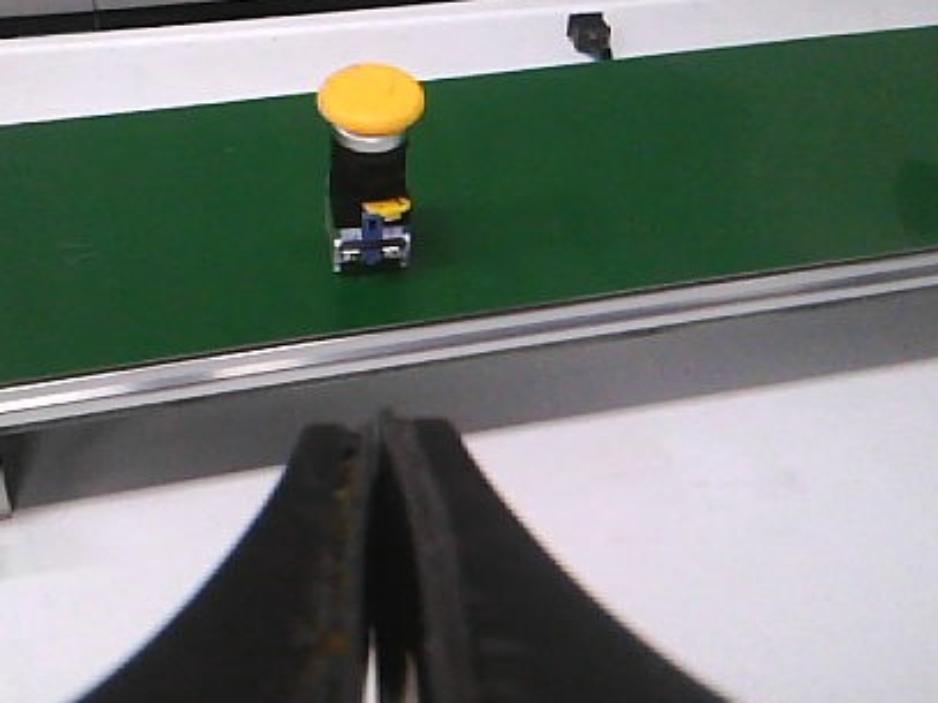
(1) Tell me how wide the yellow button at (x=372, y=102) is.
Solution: roughly 1.4 inches
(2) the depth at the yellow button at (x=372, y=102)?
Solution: I'd estimate 15.3 inches.
